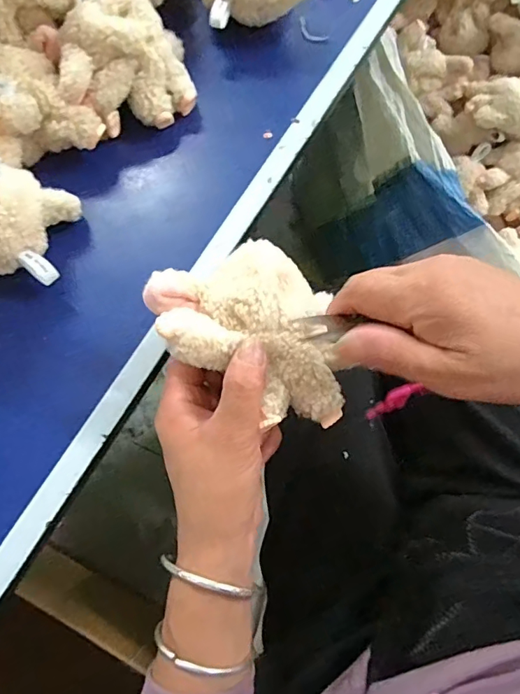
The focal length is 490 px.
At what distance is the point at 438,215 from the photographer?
2.046ft

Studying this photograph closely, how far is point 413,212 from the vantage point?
0.65 metres

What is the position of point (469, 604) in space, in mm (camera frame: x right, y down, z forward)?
(143, 175, 328)

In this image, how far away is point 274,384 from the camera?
287mm

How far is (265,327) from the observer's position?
285mm

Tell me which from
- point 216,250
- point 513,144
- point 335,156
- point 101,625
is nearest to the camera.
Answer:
point 216,250

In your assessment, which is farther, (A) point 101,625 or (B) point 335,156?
(B) point 335,156

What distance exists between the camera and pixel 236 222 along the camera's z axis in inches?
16.09

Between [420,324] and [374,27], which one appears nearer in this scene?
[420,324]

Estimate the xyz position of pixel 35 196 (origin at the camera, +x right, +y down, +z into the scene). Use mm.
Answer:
(-162, -109, 355)

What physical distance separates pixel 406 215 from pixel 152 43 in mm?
394

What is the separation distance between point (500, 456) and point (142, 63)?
0.44 m

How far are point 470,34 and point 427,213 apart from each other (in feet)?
1.04

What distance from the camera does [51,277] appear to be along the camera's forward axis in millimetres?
354

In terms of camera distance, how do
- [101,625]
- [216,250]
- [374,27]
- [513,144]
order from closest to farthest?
[216,250] < [374,27] < [101,625] < [513,144]

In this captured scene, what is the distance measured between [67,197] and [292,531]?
1.082 feet

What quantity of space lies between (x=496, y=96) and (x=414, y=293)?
587 mm

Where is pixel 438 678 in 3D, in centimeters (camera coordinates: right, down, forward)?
(11.1, 20.6, 29.8)

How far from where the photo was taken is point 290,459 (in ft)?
1.43

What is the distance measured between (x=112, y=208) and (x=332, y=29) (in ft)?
0.94

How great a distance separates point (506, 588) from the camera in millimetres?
327

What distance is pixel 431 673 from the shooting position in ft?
1.01

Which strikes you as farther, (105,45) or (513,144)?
(513,144)
